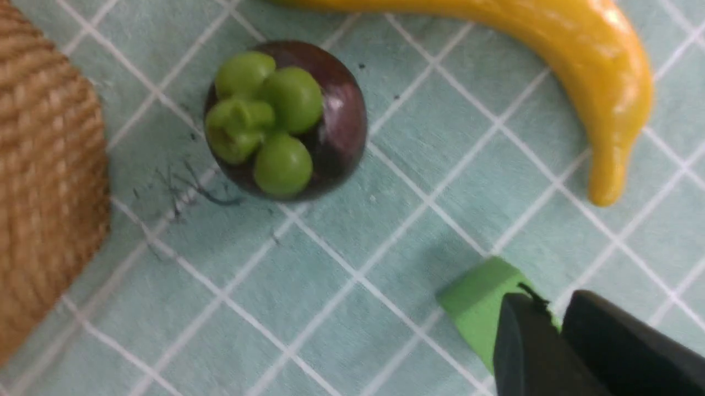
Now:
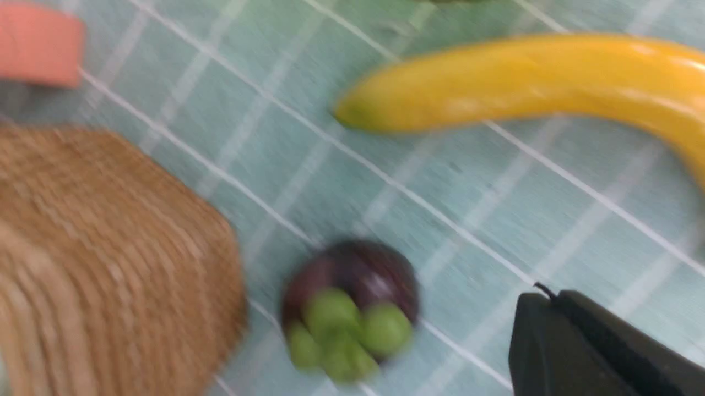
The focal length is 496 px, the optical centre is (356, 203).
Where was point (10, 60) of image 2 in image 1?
out of view
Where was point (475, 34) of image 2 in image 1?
out of view
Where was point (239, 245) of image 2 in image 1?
[103, 123]
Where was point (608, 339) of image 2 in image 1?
on the gripper
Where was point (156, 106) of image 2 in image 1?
out of view
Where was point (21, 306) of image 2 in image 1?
out of view
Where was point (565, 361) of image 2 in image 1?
on the gripper
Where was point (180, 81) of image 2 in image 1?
out of view
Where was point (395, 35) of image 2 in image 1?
out of view
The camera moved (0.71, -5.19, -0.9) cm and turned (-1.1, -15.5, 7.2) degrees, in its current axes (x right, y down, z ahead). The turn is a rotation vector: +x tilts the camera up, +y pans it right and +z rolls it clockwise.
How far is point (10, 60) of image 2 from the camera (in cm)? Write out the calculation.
In image 1: out of view, so can't triangulate
Depth by eye ≈ 24.1 cm
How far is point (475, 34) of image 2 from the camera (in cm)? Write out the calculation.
In image 1: out of view, so can't triangulate
Depth by eye ≈ 22.6 cm
